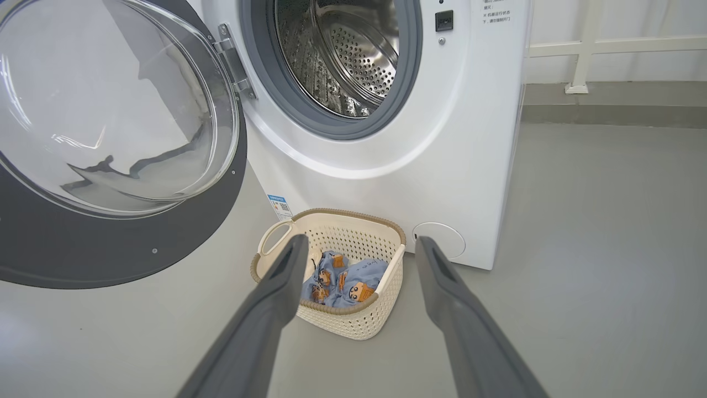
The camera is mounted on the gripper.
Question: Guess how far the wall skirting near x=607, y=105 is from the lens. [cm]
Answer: 84.3

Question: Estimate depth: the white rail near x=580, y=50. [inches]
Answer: 33.6

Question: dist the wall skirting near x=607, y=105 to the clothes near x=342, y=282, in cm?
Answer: 100.5

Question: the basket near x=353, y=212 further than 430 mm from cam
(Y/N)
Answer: Y

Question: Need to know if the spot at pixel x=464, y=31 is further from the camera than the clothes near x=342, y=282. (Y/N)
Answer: N

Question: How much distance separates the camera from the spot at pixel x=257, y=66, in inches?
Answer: 20.2

